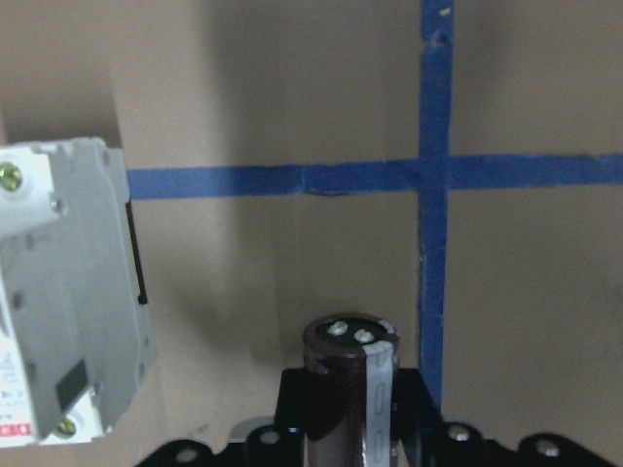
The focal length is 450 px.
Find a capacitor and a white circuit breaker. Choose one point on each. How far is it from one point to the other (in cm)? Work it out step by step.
Capacitor: pixel (351, 349), depth ~ 13.4 cm
White circuit breaker: pixel (79, 345), depth ~ 11.3 cm
Offset across the image ~ 7.0 cm
Depth offset = 13.4 - 11.3 = 2.1 cm
Straight-line distance = sqrt(offset across the image**2 + depth offset**2) = sqrt(7.0**2 + 2.1**2) = 7.3 cm
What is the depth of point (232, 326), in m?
0.160
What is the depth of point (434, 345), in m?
0.162
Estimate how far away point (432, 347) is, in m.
0.162
